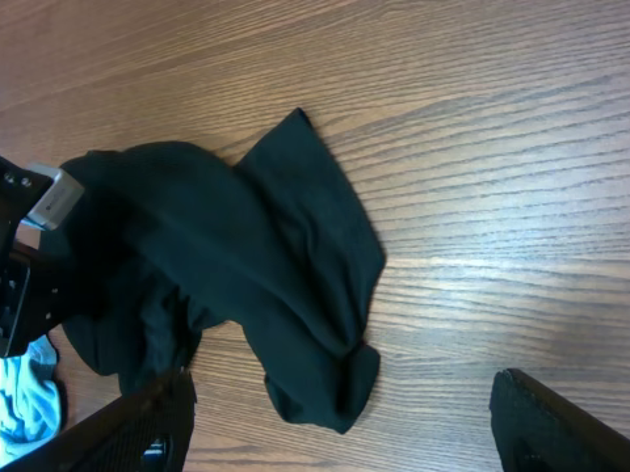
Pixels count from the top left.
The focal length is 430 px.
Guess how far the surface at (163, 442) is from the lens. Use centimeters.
About 8 centimeters.
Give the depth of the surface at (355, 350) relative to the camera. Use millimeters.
About 333 millimeters.
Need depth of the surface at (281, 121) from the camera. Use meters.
About 0.39 meters.
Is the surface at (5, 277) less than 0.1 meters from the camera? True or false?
False.
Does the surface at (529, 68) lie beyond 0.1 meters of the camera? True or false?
True.
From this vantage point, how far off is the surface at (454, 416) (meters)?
About 0.30 meters.
